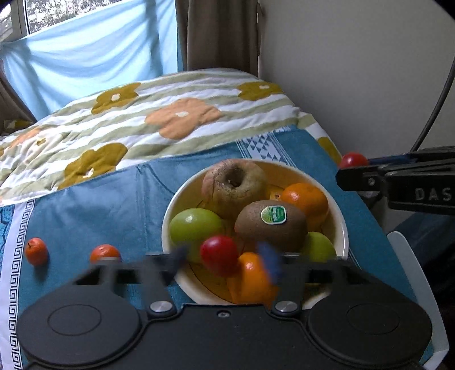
<question>Looking at a see-through print of this image from behind, is the wrinkled brown apple to the left or right of the orange at [308, 200]?</question>
<answer>right</answer>
<question>If the kiwi slid into the green fruit at [194, 224], which way would the green fruit at [194, 224] get knocked from the camera's view, right or left?</question>
<answer>left</answer>
<question>If the green fruit at [194, 224] and the kiwi were packed in a box in reverse order from how the photo shows them, which side would the green fruit at [194, 224] be on, left or right?</question>
<answer>right</answer>
<question>In a Ken Burns effect going from the orange at [308, 200] to the wrinkled brown apple, does the view drift left or right?</question>
<answer>left</answer>
